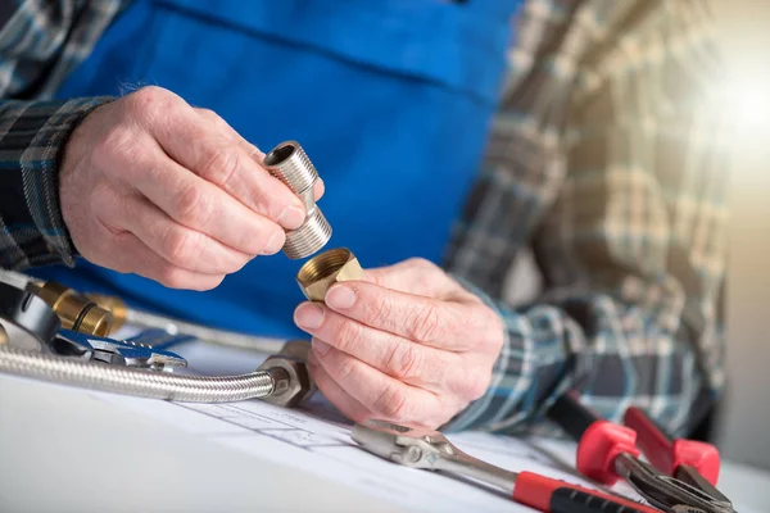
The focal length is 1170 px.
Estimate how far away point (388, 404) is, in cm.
61.9
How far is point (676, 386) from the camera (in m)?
0.880
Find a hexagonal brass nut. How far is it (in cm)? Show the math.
Position in the image: (327, 272)
Edges: (299, 286), (356, 258)
Size in pixels = √((356 − 299)² + (286 − 258)²) = 64 px
True size ≈ 3.2 cm
Depth = focal length × true size ÷ size in pixels = 1170 × 3.2 ÷ 64 = 58.5 cm
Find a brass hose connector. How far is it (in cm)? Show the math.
Position in the image: (303, 187)
Edges: (286, 142), (312, 253)
Size in pixels = √((312 − 286)² + (253 − 142)²) = 114 px
True size ≈ 5.4 cm
Depth = focal length × true size ÷ size in pixels = 1170 × 5.4 ÷ 114 = 55.4 cm
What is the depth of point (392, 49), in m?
0.854
